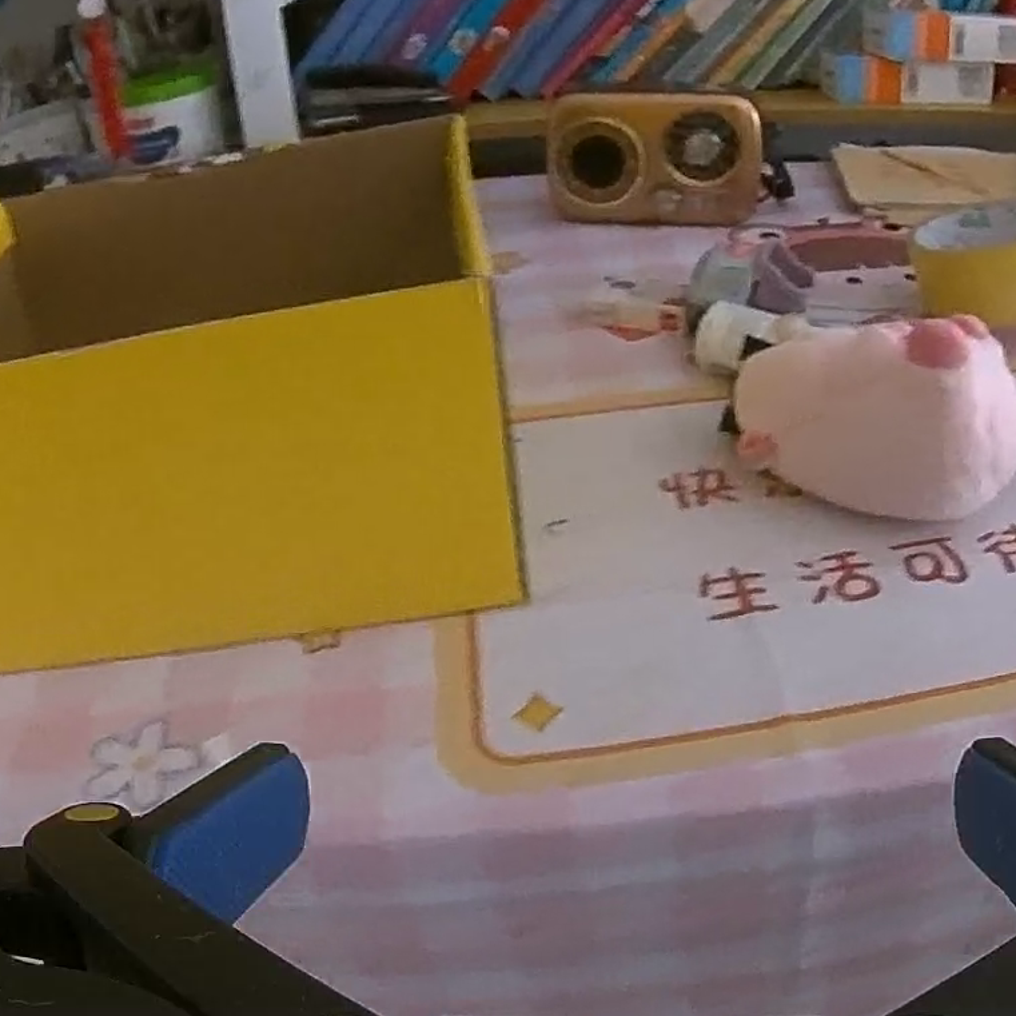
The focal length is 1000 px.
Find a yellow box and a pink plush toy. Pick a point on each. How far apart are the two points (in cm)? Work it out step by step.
Yellow box: pixel (198, 410), depth ~ 26.5 cm
Pink plush toy: pixel (901, 422), depth ~ 32.3 cm
Gap across the image ~ 21.3 cm
Depth gap = 32.3 - 26.5 = 5.8 cm
Total distance = sqrt(gap across the image**2 + depth gap**2) = sqrt(21.3**2 + 5.8**2) = 22.1 cm
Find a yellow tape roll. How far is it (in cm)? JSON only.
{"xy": [999, 265], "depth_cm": 45.6}
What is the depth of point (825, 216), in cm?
63.6
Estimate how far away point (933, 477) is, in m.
0.328
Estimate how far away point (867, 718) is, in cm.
28.9
